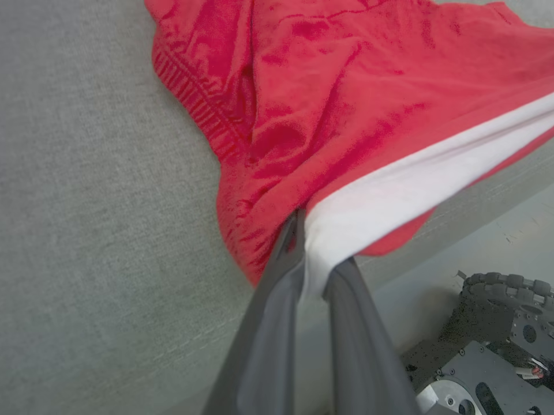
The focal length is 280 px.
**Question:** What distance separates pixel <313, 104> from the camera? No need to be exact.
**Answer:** Somewhere near 15 cm.

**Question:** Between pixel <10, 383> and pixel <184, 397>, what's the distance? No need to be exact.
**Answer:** Estimated: 8 cm.

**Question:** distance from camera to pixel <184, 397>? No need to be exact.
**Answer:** The camera is 16 cm from pixel <184, 397>.

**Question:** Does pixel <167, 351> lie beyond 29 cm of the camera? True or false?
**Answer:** False

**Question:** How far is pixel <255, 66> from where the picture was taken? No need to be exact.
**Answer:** Roughly 16 cm.

